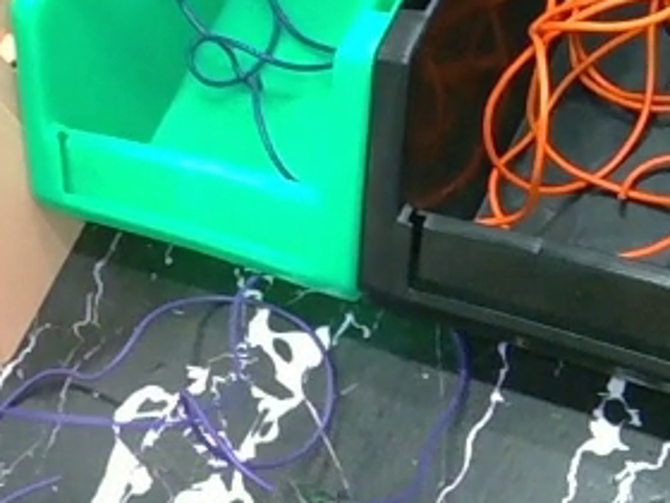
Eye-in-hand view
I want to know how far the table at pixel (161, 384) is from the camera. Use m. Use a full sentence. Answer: The table at pixel (161, 384) is at a depth of 0.327 m.
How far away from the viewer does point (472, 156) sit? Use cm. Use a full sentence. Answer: From where the picture was taken, point (472, 156) is about 30.0 cm away.
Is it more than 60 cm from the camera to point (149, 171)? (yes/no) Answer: no
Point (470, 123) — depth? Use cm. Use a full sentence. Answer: Measured from the camera, point (470, 123) is 29.4 cm away.
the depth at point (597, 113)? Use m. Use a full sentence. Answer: Point (597, 113) is at a depth of 0.321 m.
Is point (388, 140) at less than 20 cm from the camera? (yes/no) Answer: no
